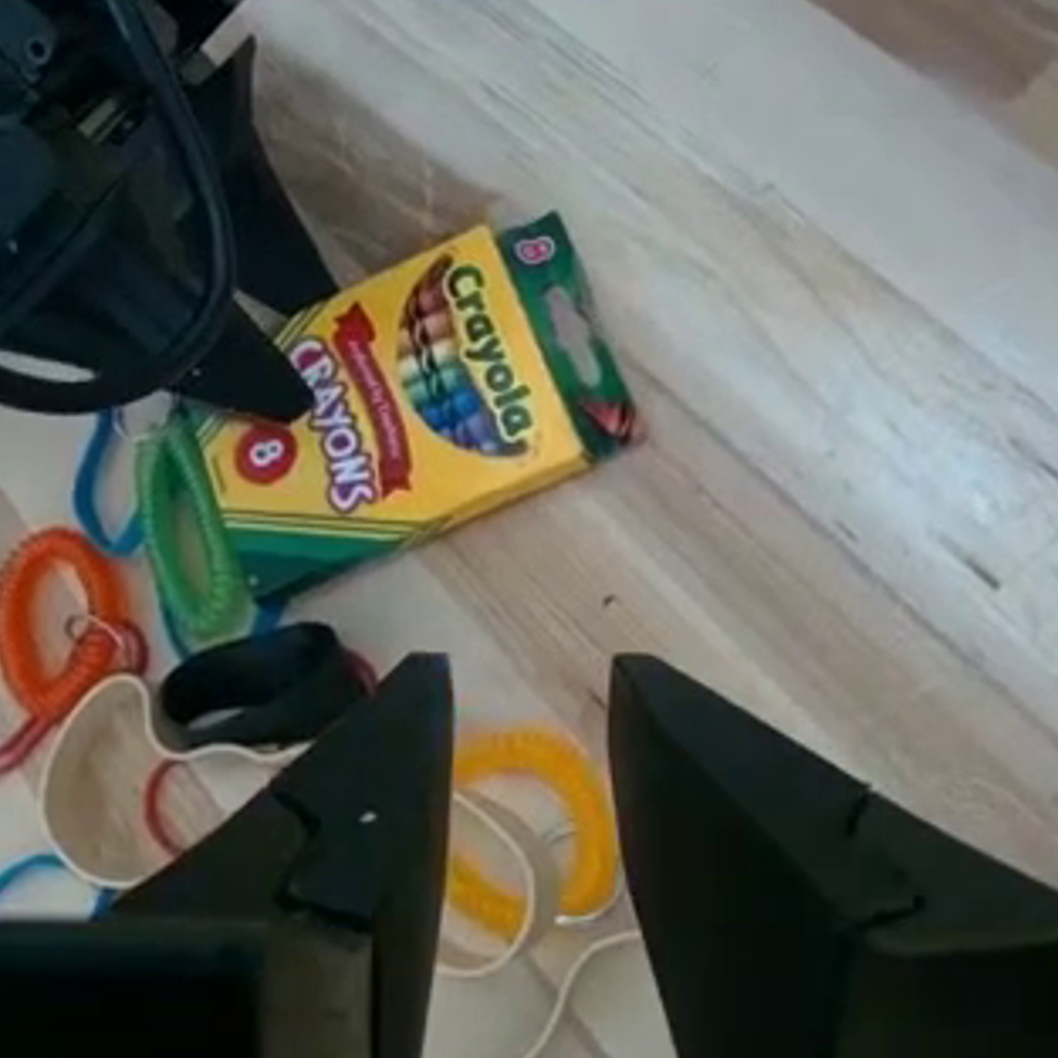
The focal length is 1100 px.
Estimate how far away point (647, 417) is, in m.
0.278
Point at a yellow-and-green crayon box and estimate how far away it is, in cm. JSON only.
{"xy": [451, 356], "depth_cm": 28.7}
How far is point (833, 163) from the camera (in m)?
0.273
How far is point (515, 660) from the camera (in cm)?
27.8
